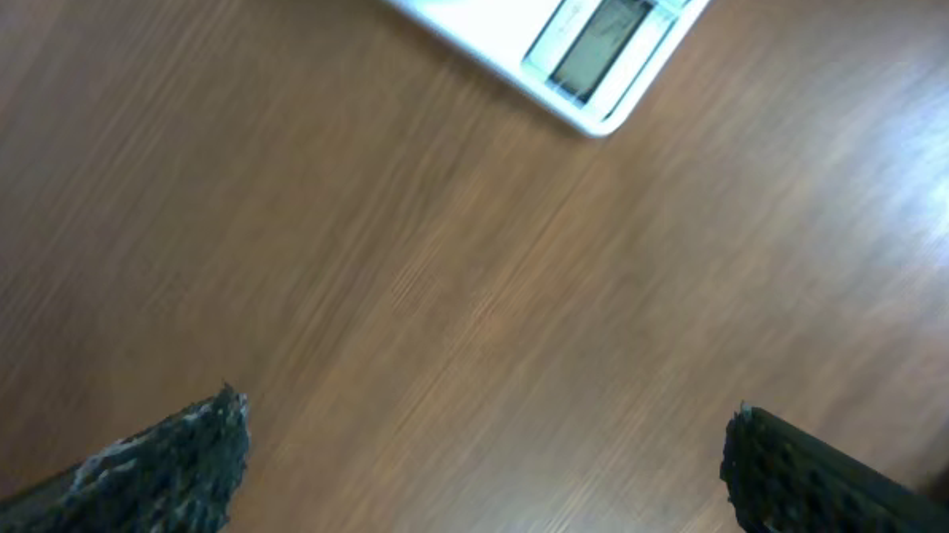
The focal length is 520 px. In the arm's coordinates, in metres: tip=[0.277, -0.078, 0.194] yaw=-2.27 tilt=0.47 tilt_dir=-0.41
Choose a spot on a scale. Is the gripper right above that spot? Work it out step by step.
Scale: at (574, 24)
Going straight down, the gripper lands at: (543, 305)
Gap right in the picture: about 0.016 m
Gap up in the picture: about 0.150 m
Picture right, in the arm's axes = (cos(yaw), sin(yaw)) = (cos(-2.27), sin(-2.27)) = (-0.644, -0.765)
Picture up, in the arm's axes = (-sin(yaw), cos(yaw)) = (0.765, -0.644)
Move = gap right * picture right + gap up * picture up = 0.016 * (-0.644, -0.765) + 0.150 * (0.765, -0.644) = (0.104, -0.109) m
Goal = tip + move = (0.277, -0.078) + (0.104, -0.109) = (0.381, -0.187) m
Length of the move = sqrt(0.104^2 + (-0.109)^2) = 0.151 m
Lined up (within 0.02 m)? 0.151 >= 0.02, so no
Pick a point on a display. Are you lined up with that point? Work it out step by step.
Display: at (623, 10)
Going straight down, the gripper lands at: (543, 305)
Gap right in the picture: about 0.041 m
Gap up in the picture: about 0.158 m
Picture right, in the arm's axes = (cos(yaw), sin(yaw)) = (cos(-2.27), sin(-2.27)) = (-0.644, -0.765)
Picture up, in the arm's axes = (-sin(yaw), cos(yaw)) = (0.765, -0.644)
Move = gap right * picture right + gap up * picture up = 0.041 * (-0.644, -0.765) + 0.158 * (0.765, -0.644) = (0.094, -0.133) m
Goal = tip + move = (0.277, -0.078) + (0.094, -0.133) = (0.371, -0.211) m
Length of the move = sqrt(0.094^2 + (-0.133)^2) = 0.163 m
Lined up (within 0.02 m)? 0.163 >= 0.02, so no
